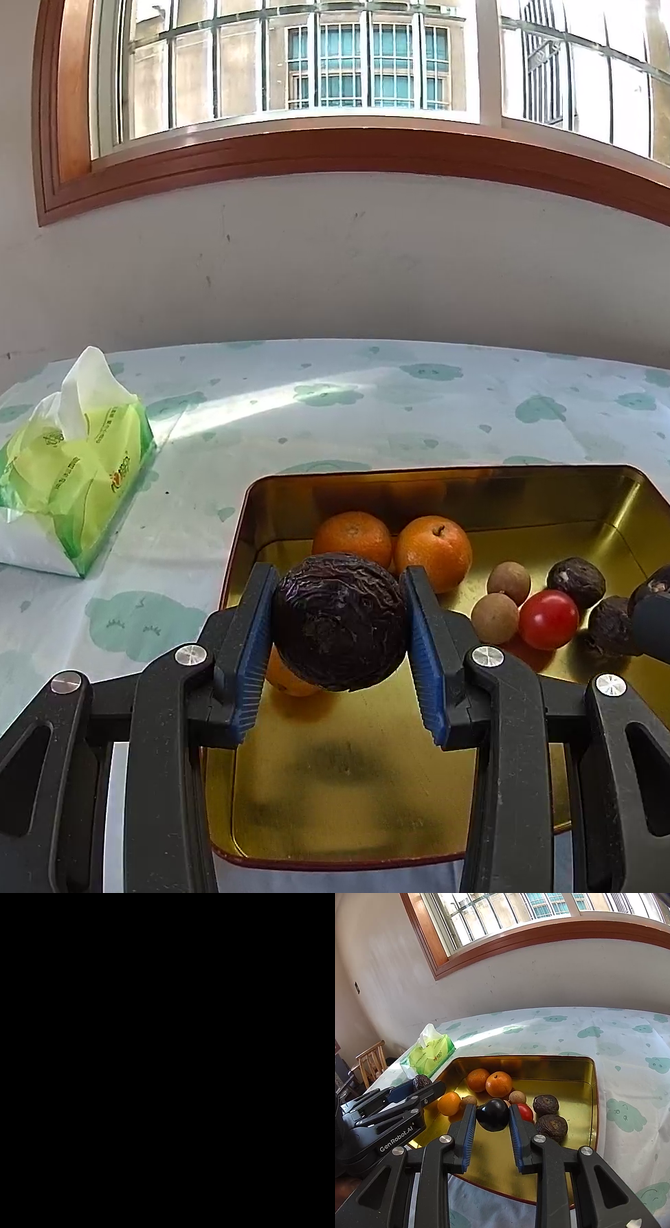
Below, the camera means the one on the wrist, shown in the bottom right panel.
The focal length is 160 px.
How wide is the smooth dark plum located at 493,1116 from the gripper's point of view? Answer in a sentence.
I'd estimate 2.5 centimetres.
If I'm looking through this camera, how far away is the smooth dark plum located at 493,1116? Answer in a sentence.
Its depth is about 11.1 centimetres.
Please tell me the depth of the wooden chair located at 371,1063 as seen from the camera. Answer in a sentence.
It's about 106.9 centimetres away.
